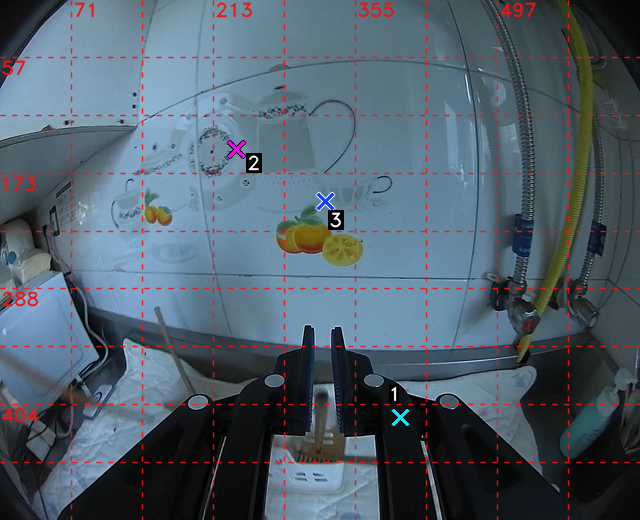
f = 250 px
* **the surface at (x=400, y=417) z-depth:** 6 cm.
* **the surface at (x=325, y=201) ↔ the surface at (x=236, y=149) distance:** 12 cm.
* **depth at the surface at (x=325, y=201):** 26 cm.
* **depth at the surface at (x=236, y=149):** 25 cm.
